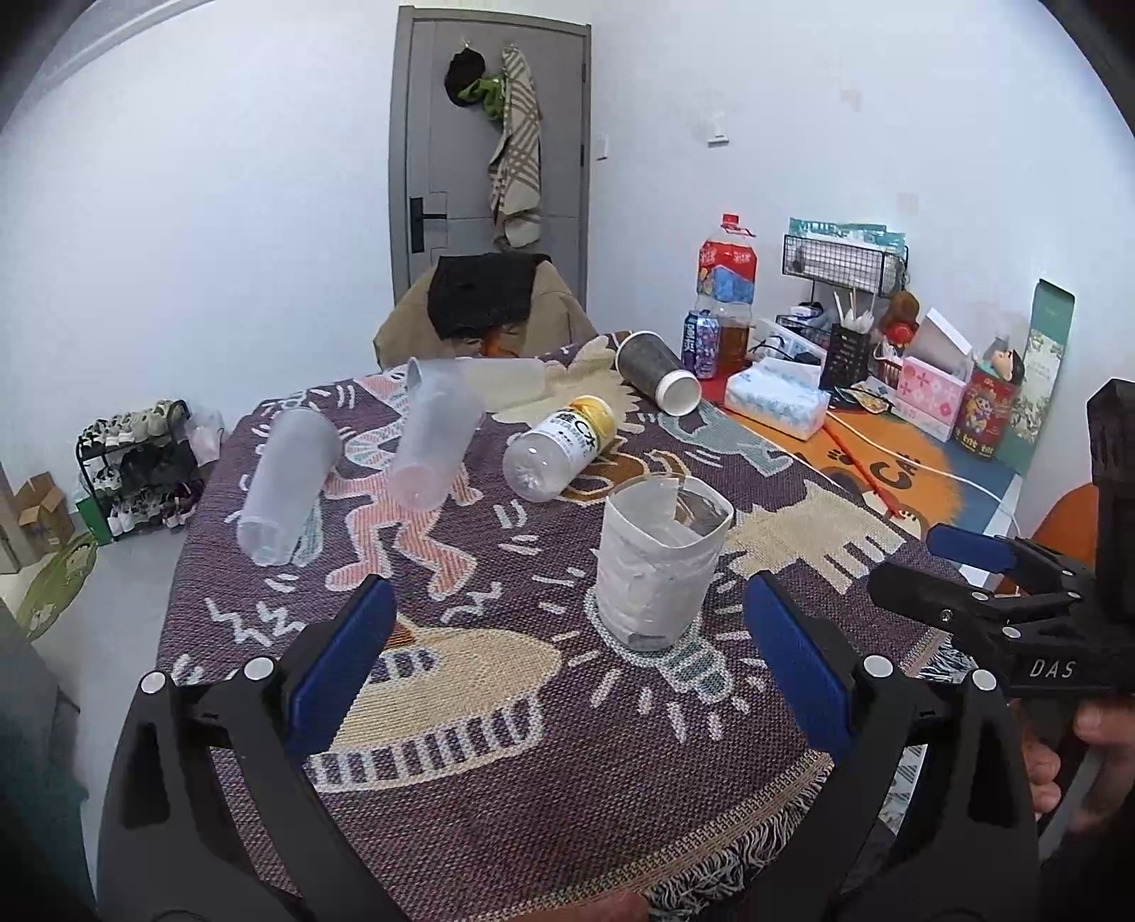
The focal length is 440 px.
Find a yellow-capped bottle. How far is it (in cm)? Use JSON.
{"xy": [561, 447], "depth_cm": 38.7}
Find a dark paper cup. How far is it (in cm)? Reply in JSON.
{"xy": [657, 373], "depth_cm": 57.4}
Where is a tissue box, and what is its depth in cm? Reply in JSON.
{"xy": [777, 405], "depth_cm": 54.5}
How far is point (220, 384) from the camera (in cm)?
141.3
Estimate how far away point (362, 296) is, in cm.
157.3
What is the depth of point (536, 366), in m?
0.608
